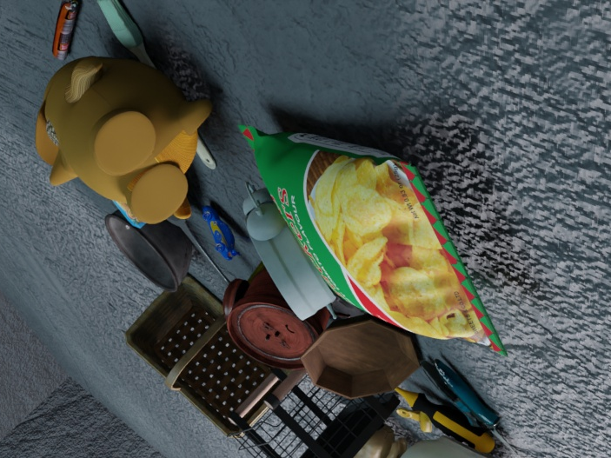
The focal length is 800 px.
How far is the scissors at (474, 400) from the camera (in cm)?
86.9
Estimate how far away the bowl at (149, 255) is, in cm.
115.1
